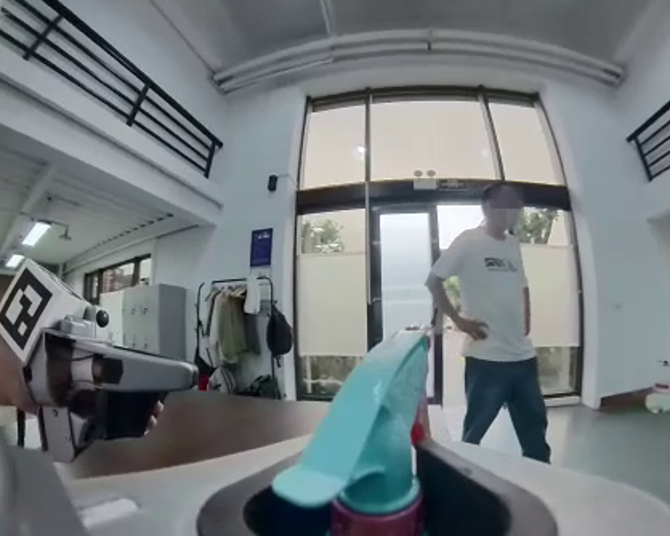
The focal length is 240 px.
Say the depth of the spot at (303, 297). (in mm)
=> Estimated at 2903 mm.
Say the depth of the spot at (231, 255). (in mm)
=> Estimated at 2940 mm.
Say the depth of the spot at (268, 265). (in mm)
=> Estimated at 2763 mm.
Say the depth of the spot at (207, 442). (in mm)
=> Estimated at 497 mm.
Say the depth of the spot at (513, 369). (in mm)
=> Estimated at 917 mm.
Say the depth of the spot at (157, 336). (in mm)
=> Estimated at 2577 mm.
